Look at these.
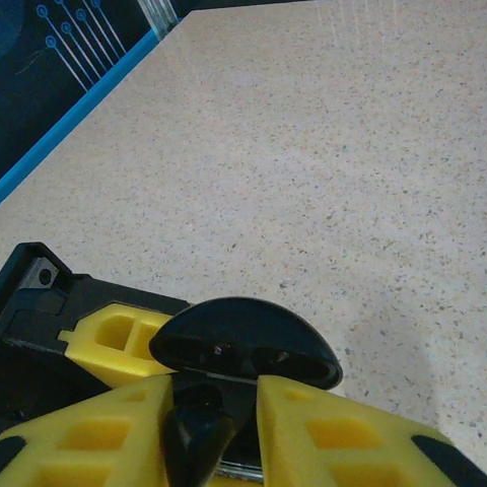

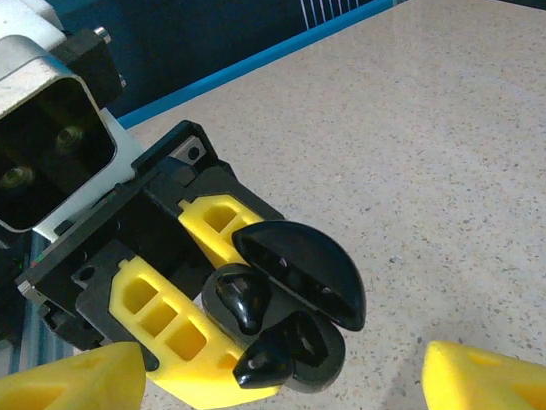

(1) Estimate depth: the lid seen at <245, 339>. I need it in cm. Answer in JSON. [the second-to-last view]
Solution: {"value_cm": 9.2}
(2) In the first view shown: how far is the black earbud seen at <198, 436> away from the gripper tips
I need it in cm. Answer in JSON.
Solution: {"value_cm": 2.2}
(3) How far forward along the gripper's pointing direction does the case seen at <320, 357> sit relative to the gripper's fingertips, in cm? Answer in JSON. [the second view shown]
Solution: {"value_cm": 1.2}
